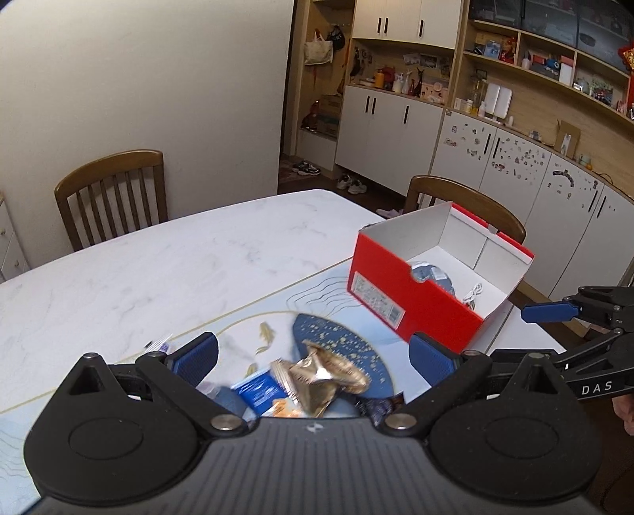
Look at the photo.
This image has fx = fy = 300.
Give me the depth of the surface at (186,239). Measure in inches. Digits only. 21.2
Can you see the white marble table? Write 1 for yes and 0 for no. 1
